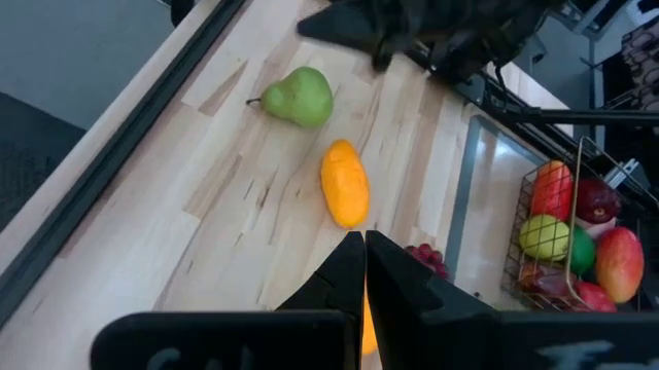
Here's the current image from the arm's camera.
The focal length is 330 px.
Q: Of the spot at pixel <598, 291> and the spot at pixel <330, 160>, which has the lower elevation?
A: The spot at pixel <330, 160>
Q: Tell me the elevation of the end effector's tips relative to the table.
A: 28.6 centimeters
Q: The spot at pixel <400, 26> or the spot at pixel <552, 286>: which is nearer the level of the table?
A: The spot at pixel <552, 286>
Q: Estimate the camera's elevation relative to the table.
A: 38.1 centimeters
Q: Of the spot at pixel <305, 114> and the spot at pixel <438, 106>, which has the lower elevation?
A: The spot at pixel <438, 106>
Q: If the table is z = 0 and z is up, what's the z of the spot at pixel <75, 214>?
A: 1.5 centimeters
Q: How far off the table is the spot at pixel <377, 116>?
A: 0.0 centimeters
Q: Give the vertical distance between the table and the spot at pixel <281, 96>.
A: 3.7 centimeters
